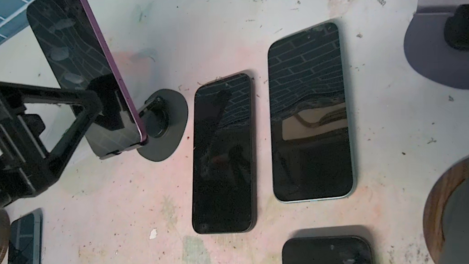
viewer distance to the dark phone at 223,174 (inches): 12
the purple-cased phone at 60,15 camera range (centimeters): 28
